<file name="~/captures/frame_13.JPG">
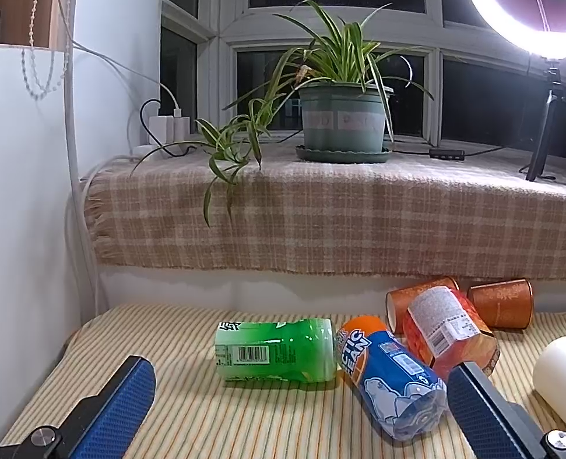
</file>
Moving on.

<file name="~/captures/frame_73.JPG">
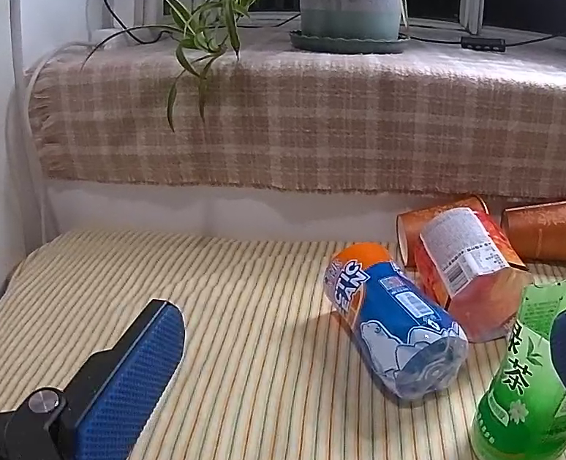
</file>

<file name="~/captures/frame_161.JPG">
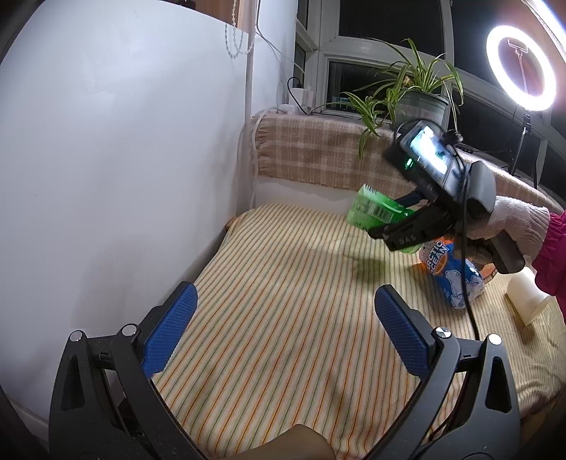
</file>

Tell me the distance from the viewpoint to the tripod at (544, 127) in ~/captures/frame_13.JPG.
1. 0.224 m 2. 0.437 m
2.
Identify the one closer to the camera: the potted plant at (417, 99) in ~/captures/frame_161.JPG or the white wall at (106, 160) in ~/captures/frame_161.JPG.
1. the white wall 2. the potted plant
1.
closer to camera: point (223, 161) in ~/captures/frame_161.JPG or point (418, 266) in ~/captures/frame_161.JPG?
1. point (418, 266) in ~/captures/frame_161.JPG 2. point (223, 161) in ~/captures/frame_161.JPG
1.
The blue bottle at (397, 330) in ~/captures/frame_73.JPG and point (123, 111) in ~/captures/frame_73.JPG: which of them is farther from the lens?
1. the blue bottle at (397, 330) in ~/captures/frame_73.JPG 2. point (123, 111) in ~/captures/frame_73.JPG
2.
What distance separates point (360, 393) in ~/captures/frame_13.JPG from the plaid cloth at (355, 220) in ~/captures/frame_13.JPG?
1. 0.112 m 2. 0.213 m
2.
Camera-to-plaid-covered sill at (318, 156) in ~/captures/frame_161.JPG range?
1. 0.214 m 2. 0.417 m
2.
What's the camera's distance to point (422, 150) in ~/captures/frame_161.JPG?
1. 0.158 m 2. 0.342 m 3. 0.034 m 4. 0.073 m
1.
